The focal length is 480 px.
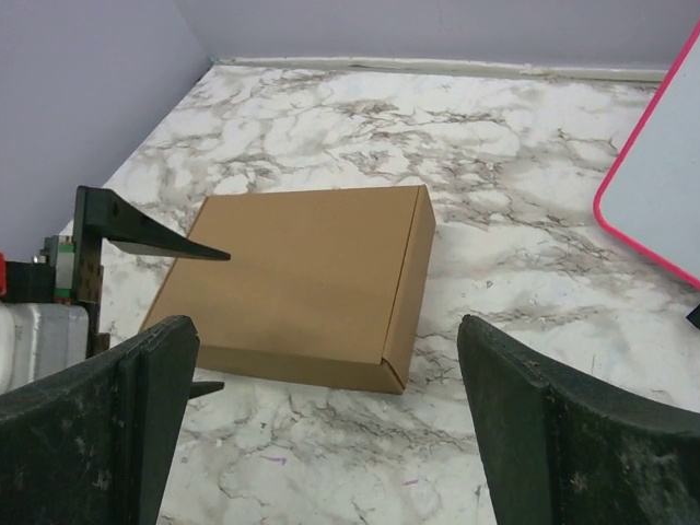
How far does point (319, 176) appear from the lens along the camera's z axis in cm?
60.3

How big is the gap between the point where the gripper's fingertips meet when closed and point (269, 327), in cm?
27.3

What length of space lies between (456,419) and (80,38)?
31.05 inches

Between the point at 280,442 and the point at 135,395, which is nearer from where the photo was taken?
the point at 135,395

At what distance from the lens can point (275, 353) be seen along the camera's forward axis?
399 millimetres

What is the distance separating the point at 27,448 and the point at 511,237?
0.443 meters

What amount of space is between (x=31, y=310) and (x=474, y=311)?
1.118 ft

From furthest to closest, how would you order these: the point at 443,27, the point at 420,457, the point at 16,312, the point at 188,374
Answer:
the point at 443,27 → the point at 420,457 → the point at 16,312 → the point at 188,374

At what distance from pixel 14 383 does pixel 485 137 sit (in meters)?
0.503

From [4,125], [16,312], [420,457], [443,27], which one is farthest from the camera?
[4,125]

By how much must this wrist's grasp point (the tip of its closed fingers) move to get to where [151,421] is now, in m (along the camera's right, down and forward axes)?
(-0.040, 0.019, -0.036)

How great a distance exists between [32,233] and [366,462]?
66.9cm

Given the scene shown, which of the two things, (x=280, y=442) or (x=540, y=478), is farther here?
(x=280, y=442)

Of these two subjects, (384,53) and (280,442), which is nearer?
(280,442)

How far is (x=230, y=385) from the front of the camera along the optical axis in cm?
46.8

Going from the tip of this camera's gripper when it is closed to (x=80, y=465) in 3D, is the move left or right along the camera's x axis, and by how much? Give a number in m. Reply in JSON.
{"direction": "left", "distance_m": 0.041}

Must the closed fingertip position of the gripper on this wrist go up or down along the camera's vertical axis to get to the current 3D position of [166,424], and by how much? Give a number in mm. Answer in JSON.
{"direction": "down", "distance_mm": 23}

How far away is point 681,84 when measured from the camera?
35.9 cm

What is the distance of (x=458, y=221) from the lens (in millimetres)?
491

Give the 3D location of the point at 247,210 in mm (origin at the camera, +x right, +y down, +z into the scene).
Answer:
(-110, -56, 511)

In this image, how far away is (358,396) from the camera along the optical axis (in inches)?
16.46

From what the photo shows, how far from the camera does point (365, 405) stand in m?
0.411

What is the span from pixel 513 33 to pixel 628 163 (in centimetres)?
28.3

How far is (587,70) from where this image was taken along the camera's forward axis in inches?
21.80

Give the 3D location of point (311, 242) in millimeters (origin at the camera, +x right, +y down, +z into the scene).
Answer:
(-37, -19, 453)

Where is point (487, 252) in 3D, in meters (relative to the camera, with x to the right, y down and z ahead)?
(0.132, -0.010, 0.458)

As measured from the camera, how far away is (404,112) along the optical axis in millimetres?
621
